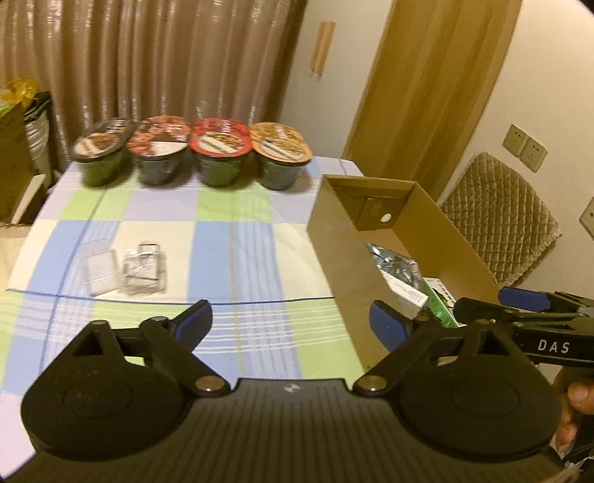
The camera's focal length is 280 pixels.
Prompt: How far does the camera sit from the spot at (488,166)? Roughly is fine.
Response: It's 73 centimetres away.

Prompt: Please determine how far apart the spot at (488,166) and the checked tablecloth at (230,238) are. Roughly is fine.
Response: My estimate is 84 centimetres.

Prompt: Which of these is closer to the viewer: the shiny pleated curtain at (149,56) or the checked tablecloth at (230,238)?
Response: That would be the checked tablecloth.

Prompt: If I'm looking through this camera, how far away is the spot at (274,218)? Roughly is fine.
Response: About 54 centimetres from the camera.

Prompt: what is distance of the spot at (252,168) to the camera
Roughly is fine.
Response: Maybe 66 centimetres.

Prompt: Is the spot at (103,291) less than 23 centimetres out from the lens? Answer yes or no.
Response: no

